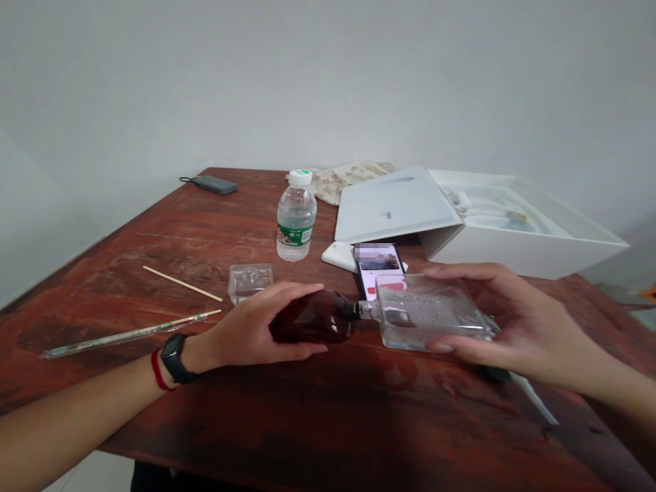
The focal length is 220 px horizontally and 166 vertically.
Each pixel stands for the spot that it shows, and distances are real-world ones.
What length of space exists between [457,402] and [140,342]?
41.1 centimetres

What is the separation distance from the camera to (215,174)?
746mm

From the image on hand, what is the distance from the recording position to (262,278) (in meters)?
0.33

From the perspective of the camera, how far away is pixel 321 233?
54.0cm

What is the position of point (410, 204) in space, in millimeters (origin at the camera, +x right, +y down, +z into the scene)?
(156, -110, 497)

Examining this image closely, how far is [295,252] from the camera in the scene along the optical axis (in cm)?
43.7

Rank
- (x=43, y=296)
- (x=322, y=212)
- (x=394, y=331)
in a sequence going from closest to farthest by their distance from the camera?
(x=394, y=331)
(x=43, y=296)
(x=322, y=212)

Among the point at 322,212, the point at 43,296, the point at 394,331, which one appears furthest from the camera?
the point at 322,212

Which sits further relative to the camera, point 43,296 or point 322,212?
point 322,212

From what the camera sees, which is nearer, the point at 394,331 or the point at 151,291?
the point at 394,331

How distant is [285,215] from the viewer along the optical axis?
0.35 m

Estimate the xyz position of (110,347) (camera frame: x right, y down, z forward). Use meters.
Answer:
(-0.295, 0.187, 0.243)

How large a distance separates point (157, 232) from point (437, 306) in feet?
1.81

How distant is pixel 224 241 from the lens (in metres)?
0.46

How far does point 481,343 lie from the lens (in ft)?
0.60

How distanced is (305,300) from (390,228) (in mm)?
286

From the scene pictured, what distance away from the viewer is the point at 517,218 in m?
0.56

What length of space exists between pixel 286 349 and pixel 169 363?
0.12 metres

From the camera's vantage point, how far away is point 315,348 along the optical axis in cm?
23.4

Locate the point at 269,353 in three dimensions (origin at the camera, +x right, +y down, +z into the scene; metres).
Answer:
(-0.061, 0.149, 0.223)

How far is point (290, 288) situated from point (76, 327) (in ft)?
1.11

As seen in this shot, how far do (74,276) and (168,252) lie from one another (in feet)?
0.56
